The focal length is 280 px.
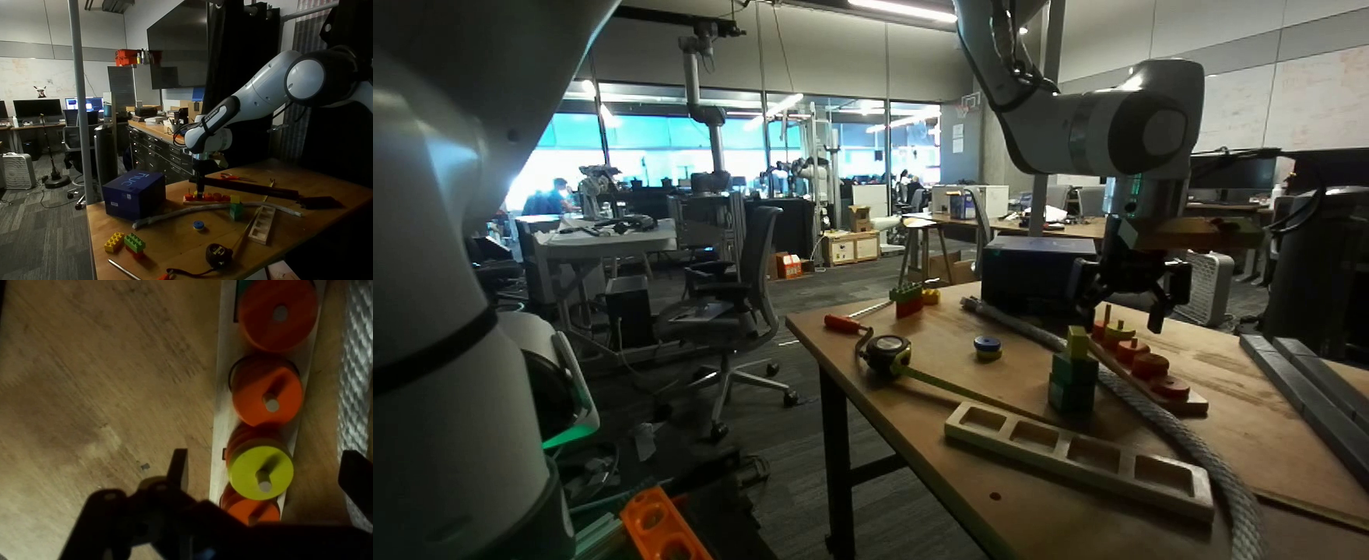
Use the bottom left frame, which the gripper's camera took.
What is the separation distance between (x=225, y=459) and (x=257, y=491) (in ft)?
0.12

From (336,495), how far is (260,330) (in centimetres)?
14.6

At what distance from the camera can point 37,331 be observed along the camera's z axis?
17.1 cm

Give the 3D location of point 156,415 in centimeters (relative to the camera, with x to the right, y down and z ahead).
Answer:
(-1.9, -0.3, 18.7)

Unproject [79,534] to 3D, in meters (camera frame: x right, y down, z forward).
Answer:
(-0.033, 0.035, 0.091)

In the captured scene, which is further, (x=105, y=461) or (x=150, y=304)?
(x=105, y=461)

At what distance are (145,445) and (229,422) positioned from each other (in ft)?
0.20

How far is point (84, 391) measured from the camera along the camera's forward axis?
18.4 cm

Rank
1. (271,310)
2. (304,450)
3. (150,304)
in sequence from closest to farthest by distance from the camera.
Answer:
(271,310) < (150,304) < (304,450)

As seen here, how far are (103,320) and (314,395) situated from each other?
0.14 m

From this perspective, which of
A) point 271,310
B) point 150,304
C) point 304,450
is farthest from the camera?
point 304,450

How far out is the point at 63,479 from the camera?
21.1 centimetres

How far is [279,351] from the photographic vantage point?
13.5 centimetres

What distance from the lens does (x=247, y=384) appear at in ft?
0.47

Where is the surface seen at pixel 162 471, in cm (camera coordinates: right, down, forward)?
(-1.7, 3.7, 20.4)

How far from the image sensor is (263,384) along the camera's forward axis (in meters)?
0.14

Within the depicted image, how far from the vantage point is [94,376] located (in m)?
0.18

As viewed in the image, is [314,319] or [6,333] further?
[6,333]

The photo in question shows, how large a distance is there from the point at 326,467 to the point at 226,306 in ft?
0.43

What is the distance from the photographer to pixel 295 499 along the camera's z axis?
0.21m

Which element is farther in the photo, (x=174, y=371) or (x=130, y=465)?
(x=130, y=465)

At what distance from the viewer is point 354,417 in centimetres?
16.5

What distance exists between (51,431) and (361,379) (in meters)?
0.20
